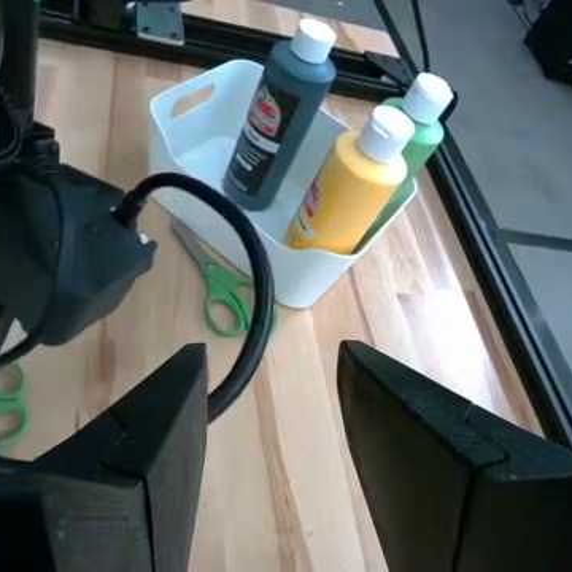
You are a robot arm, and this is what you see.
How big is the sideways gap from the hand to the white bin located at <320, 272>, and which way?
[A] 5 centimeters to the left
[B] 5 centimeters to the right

[B] 5 centimeters to the right

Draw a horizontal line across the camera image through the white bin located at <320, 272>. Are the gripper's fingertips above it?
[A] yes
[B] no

[B] no

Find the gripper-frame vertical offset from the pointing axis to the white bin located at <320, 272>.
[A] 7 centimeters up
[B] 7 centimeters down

[B] 7 centimeters down

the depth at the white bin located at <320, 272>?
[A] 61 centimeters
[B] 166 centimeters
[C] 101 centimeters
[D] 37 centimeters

[D] 37 centimeters

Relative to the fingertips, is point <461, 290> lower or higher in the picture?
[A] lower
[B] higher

[B] higher

